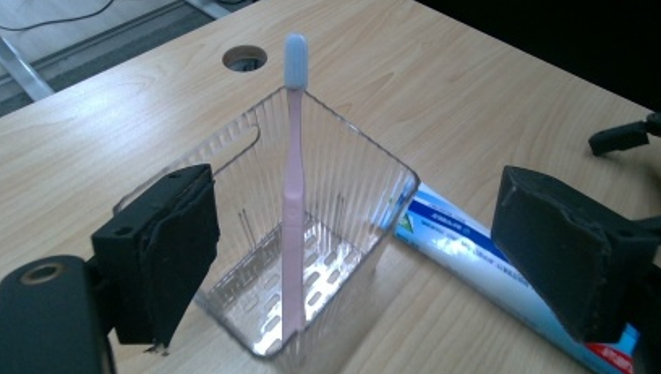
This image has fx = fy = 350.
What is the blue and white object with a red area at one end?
It appears to be a tube of toothpaste.

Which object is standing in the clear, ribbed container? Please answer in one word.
Toothbrush

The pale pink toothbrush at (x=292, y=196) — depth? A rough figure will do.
Roughly 19 cm.

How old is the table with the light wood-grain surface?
The photo cannot show that.

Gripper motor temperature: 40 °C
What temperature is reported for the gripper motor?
40 °C

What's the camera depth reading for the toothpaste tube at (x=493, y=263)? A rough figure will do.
Roughly 23 cm.

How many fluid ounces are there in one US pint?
There are 16 US fluid ounces in one US pint.

